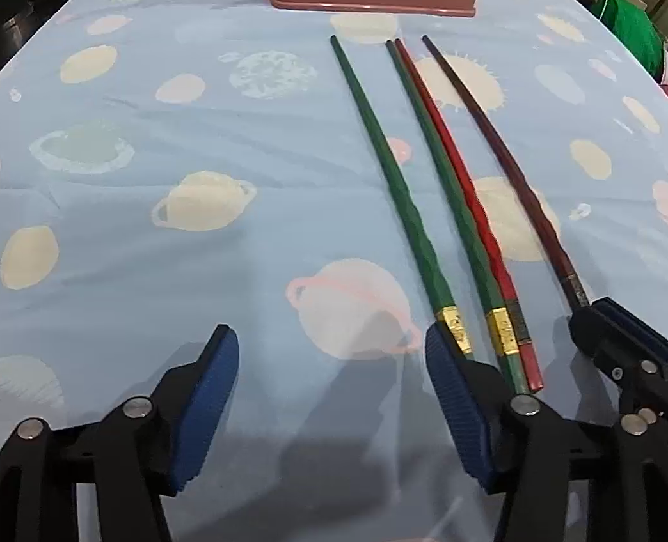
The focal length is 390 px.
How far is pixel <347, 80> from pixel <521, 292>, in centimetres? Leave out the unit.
15.4
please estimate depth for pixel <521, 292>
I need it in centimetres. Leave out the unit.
15.9
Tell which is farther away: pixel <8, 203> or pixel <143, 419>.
pixel <8, 203>
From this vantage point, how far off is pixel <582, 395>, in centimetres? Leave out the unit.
13.8
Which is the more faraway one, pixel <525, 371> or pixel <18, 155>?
pixel <18, 155>
